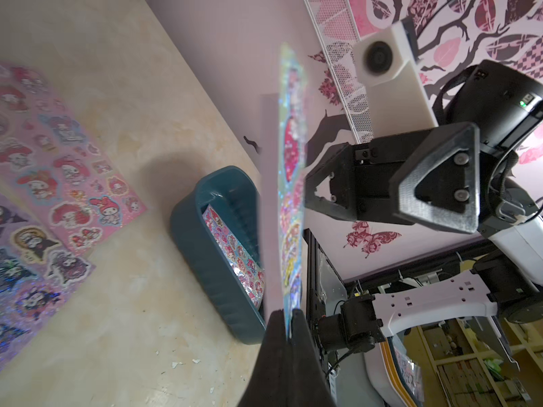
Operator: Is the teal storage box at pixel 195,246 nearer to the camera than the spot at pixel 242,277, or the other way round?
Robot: The teal storage box at pixel 195,246, by the look of it.
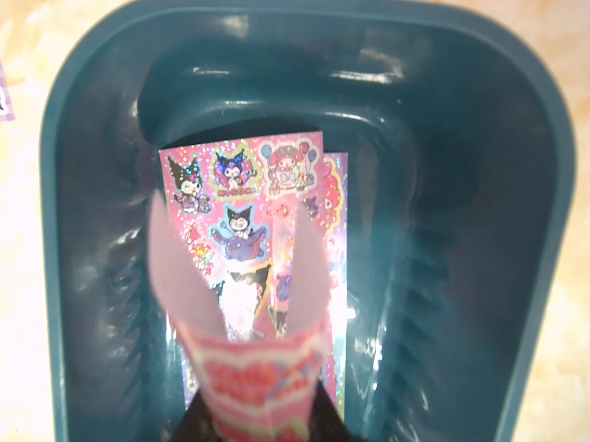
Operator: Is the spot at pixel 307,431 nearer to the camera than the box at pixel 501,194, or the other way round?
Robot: The spot at pixel 307,431, by the look of it.
